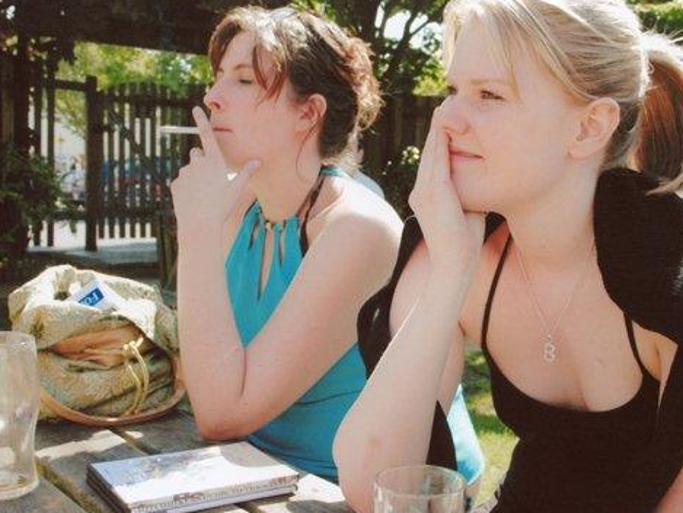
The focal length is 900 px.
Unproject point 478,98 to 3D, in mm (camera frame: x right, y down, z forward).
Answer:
(251, -289, 1641)

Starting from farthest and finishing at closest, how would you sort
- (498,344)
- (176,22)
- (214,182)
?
(176,22) > (214,182) > (498,344)

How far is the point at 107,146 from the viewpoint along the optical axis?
37.6 feet

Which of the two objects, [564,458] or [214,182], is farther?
[214,182]

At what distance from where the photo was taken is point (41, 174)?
9.76m

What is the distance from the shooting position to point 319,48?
2.54 m

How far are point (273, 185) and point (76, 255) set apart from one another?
8.85m

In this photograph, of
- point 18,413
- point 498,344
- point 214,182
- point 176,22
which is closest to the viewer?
point 18,413

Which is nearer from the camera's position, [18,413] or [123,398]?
[18,413]

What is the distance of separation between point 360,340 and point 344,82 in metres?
1.09

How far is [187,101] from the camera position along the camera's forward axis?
11.7 m

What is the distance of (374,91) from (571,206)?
124cm

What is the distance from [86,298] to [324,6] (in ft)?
34.7

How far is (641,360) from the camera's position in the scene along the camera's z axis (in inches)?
63.2

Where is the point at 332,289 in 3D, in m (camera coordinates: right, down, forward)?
(-0.02, 0.08, 2.07)

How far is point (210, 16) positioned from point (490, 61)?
964 cm

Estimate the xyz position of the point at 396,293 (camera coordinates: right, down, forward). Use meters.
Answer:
(0.11, 0.07, 1.79)

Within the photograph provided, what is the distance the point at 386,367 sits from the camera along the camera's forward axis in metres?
1.62

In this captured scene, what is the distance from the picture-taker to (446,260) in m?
1.66

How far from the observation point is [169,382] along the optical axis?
2.04 m

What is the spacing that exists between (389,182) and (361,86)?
9.58 metres

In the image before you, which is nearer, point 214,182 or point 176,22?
point 214,182

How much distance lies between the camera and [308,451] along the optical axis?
2202mm
